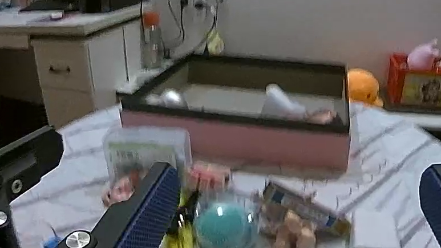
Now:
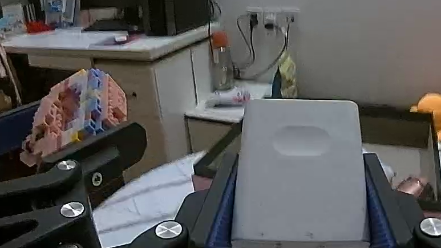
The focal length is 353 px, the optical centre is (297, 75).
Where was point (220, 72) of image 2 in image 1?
[150, 50]
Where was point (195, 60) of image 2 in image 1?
[127, 38]
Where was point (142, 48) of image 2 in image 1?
[76, 23]
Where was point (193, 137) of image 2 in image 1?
hidden
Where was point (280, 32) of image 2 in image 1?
[209, 12]
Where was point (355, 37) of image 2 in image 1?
[282, 16]
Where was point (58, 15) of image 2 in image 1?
out of view
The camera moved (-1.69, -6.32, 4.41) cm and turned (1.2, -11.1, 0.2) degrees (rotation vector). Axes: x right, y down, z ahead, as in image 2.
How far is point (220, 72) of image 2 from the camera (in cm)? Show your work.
In image 1: (150, 50)
Lens distortion: too large to triangulate
Depth ≈ 150.3 cm
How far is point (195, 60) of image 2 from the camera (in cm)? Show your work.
In image 1: (127, 38)
Lens distortion: too large to triangulate
Depth ≈ 138.4 cm
